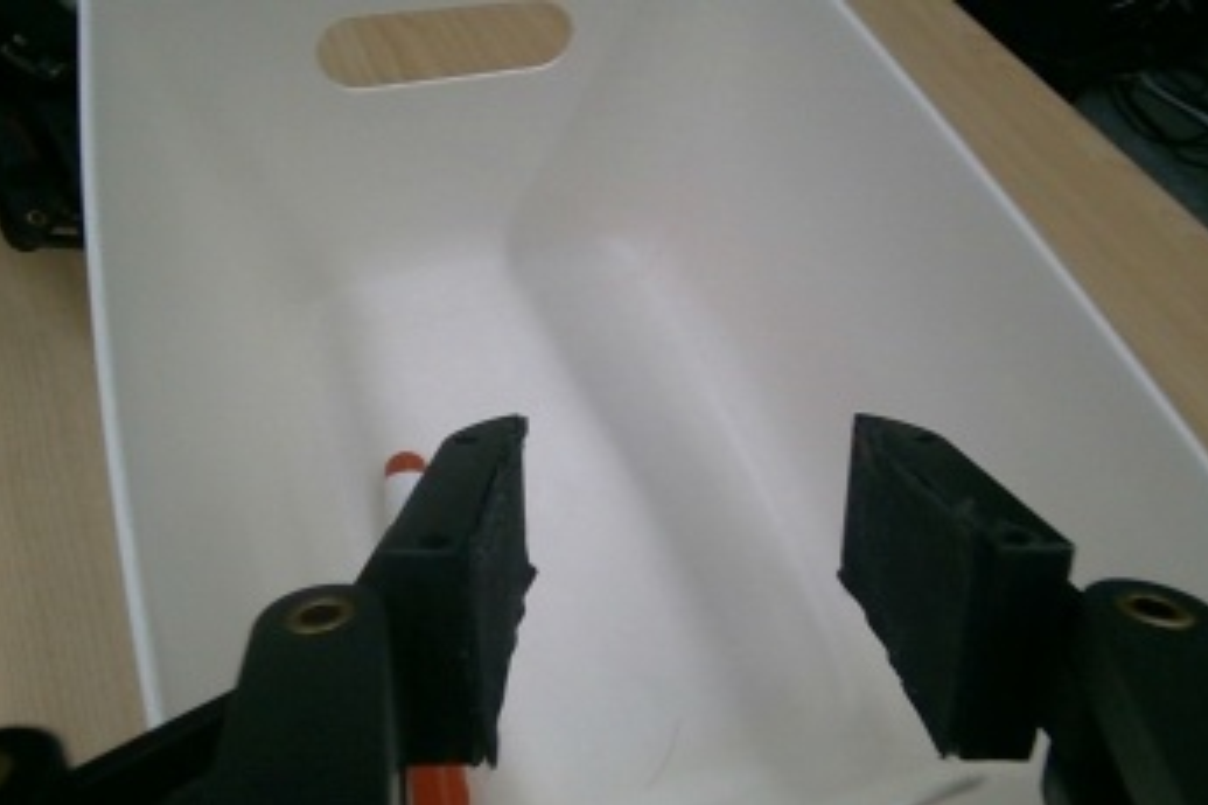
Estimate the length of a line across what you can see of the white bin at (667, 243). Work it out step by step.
True span ≈ 19.2 cm
Opposite edges: (106, 420), (1178, 420)
Apparent span = 1178 - 106 = 1072 px
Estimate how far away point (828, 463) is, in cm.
26.7
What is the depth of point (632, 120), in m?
0.287
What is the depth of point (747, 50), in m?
0.241
